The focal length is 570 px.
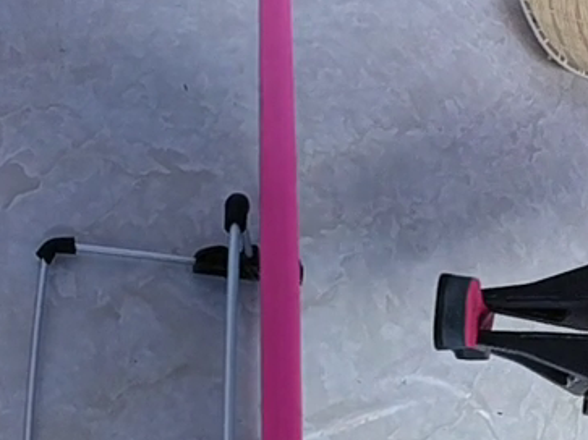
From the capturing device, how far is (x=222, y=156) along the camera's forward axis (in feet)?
1.34

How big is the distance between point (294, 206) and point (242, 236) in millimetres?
296

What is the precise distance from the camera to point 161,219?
376mm

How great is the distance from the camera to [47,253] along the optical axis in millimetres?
339

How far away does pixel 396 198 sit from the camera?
17.65 inches

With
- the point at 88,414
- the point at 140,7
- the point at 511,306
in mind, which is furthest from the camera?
the point at 140,7

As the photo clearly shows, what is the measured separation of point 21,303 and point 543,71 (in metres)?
0.55

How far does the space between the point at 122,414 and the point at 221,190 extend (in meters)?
0.17

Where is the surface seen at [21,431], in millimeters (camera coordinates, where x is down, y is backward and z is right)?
(128, -302, -163)

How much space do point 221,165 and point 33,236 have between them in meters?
0.14

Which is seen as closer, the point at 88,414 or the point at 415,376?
the point at 88,414

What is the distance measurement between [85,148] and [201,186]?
0.09m

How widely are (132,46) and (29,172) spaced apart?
12.7 centimetres

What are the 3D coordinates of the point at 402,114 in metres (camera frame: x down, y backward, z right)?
(-0.090, -0.478, 0.093)

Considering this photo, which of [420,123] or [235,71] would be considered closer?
[235,71]

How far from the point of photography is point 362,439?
14.73 inches

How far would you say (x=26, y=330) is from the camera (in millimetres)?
323

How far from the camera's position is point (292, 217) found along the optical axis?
9.6 centimetres

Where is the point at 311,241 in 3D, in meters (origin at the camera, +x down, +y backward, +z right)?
(0.016, -0.410, 0.013)

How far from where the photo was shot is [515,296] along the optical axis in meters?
0.28

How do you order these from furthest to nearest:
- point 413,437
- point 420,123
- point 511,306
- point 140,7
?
point 420,123 > point 140,7 > point 413,437 > point 511,306

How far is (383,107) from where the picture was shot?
474mm
